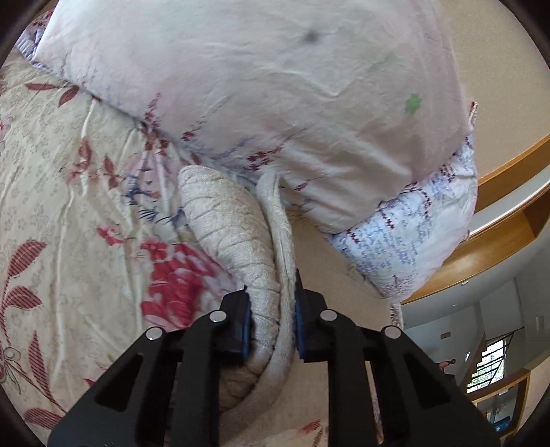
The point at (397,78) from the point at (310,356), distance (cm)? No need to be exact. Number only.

20

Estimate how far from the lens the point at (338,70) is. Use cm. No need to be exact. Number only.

11

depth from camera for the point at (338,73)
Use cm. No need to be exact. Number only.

11

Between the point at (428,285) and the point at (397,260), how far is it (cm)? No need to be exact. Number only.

150

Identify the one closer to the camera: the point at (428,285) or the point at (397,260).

point at (397,260)

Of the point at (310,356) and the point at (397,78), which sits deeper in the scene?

point at (397,78)

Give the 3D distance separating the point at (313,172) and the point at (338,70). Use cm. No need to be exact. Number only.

10

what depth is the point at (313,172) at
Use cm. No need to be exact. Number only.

20

